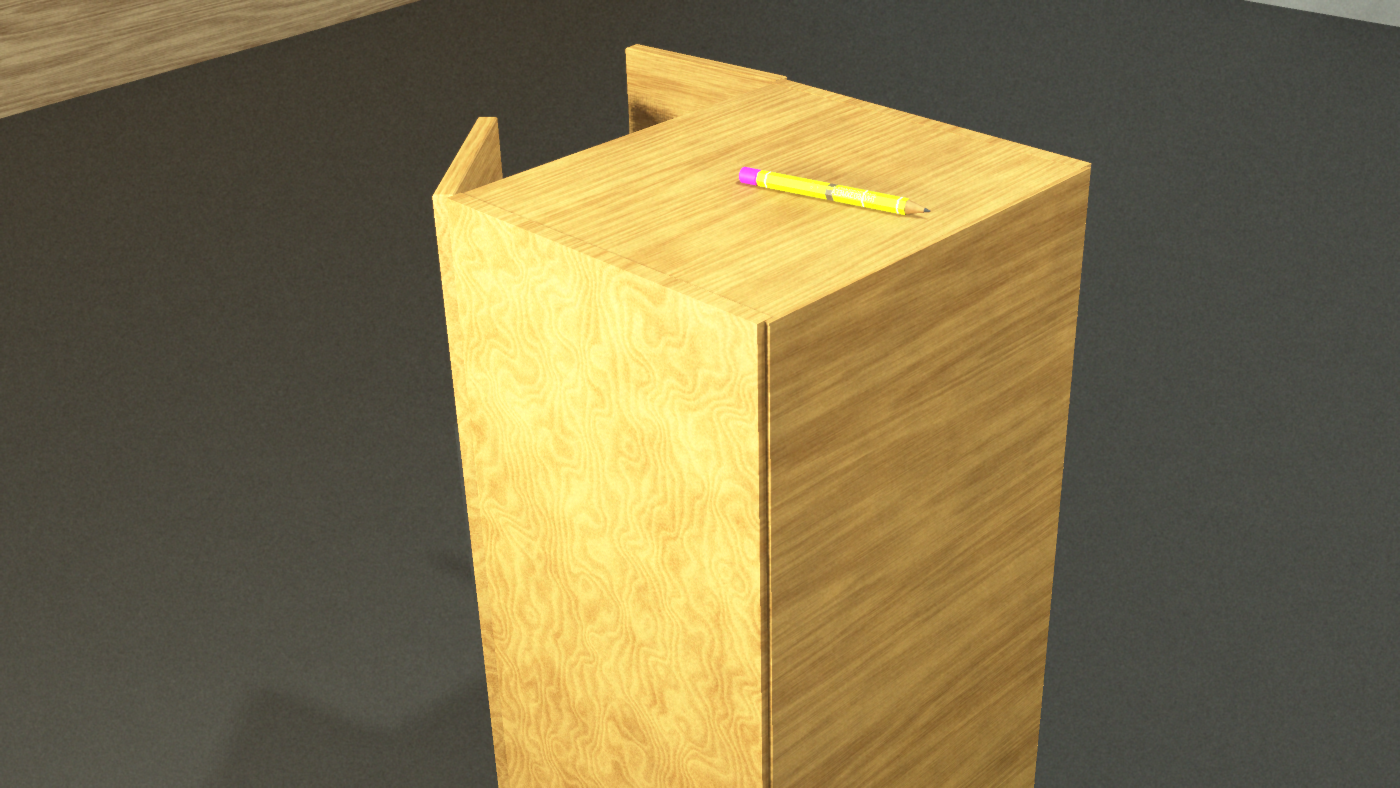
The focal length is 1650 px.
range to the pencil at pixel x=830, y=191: 1.03 m
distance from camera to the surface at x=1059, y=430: 1.16 m
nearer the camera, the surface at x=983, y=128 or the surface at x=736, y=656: The surface at x=736, y=656
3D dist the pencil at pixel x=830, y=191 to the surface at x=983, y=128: 2.09 m
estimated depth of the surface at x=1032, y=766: 1.31 m
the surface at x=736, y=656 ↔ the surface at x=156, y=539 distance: 1.10 m
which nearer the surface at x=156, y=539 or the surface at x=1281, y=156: The surface at x=156, y=539
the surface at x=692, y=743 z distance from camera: 1.08 m
